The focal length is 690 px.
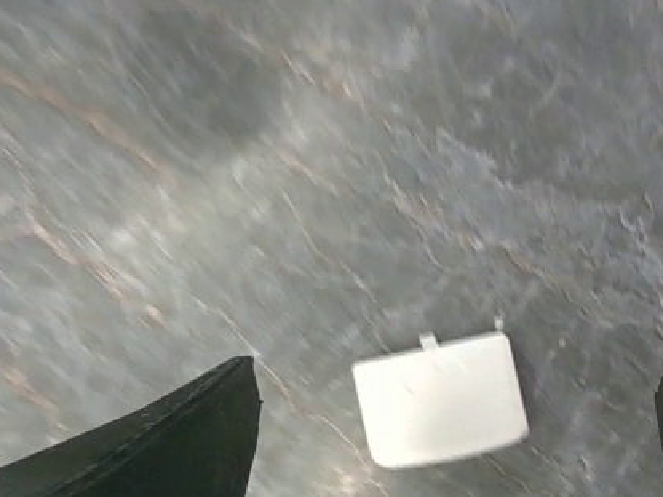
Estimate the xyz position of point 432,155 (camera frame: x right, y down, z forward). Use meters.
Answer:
(0.031, -0.028, 0.210)

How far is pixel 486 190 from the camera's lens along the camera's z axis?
20.7 centimetres

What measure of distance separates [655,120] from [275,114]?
11.5 centimetres

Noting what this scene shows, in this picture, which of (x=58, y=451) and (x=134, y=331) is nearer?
(x=58, y=451)

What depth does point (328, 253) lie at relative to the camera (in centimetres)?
21.8

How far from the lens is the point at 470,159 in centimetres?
20.8

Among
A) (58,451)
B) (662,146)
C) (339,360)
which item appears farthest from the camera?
(339,360)

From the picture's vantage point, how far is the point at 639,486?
0.200m

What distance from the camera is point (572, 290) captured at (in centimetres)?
20.3

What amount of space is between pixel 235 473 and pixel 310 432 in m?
0.086

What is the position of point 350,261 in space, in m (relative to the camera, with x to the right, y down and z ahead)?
(0.007, 0.004, 0.217)

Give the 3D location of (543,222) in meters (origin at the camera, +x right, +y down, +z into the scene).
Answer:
(0.065, -0.008, 0.204)

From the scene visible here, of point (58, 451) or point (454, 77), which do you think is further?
point (454, 77)

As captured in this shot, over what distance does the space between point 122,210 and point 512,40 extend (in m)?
0.130

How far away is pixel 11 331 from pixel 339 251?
0.355ft

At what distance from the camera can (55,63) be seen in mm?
233

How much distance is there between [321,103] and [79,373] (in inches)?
4.54

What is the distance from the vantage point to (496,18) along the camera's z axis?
20.5 centimetres

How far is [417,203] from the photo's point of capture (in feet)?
0.694

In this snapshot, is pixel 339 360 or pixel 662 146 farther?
pixel 339 360

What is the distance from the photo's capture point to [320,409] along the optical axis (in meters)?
0.220

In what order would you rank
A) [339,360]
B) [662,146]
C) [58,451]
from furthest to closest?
[339,360], [662,146], [58,451]
